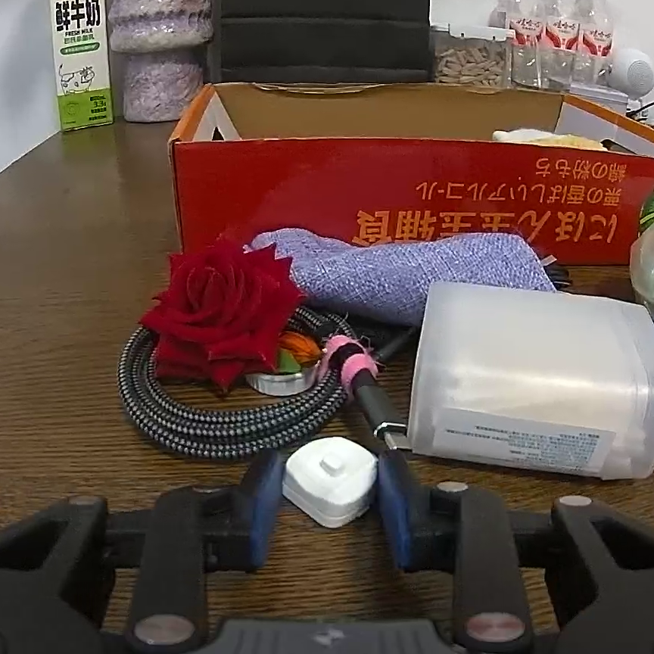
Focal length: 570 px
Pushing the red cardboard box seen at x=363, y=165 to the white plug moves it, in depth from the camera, closer
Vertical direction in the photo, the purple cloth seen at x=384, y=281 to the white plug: down.
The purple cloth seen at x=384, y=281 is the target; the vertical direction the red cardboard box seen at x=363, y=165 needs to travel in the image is down.
